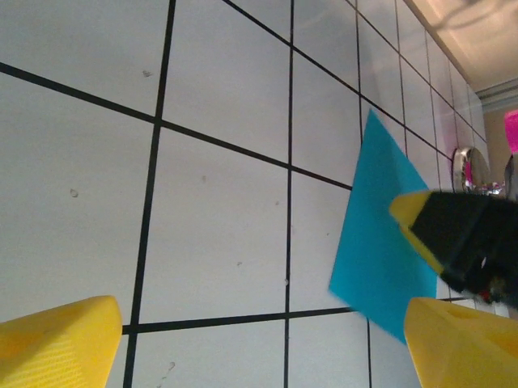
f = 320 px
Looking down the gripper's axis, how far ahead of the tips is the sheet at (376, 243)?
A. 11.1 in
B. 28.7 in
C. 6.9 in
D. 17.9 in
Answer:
C. 6.9 in
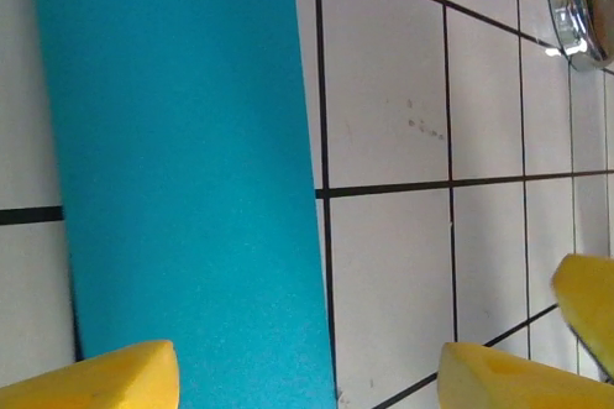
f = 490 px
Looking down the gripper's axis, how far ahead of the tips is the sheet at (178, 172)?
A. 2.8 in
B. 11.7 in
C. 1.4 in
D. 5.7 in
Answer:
A. 2.8 in
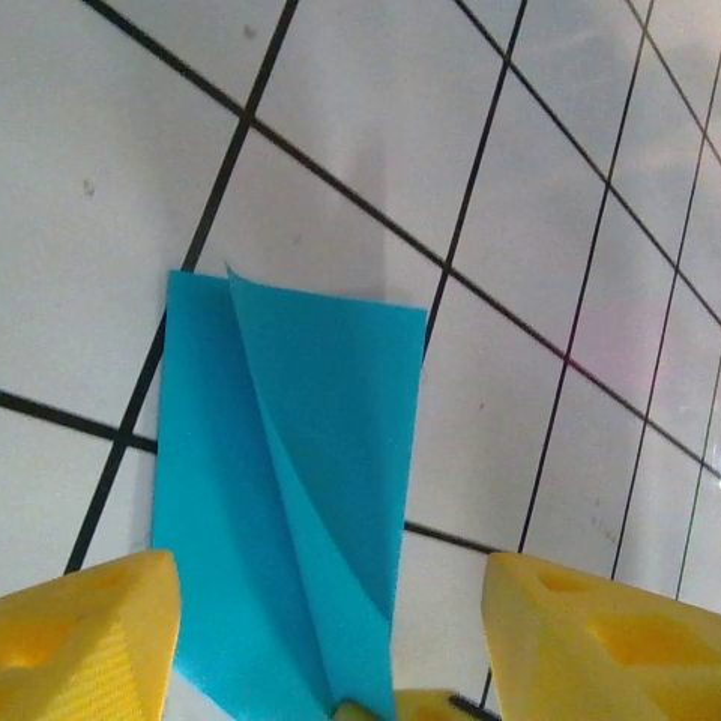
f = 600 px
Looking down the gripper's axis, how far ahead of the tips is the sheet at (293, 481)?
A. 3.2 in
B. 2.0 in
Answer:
A. 3.2 in
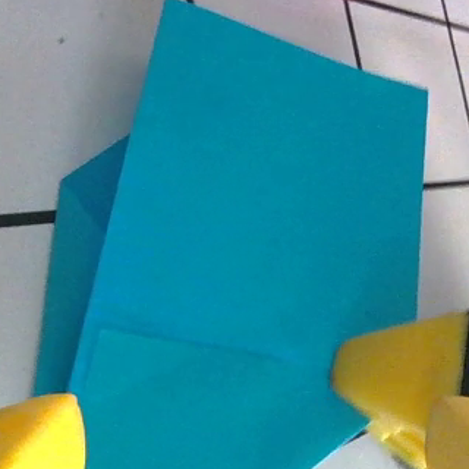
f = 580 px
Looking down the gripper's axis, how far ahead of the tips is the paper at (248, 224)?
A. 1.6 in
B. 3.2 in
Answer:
B. 3.2 in
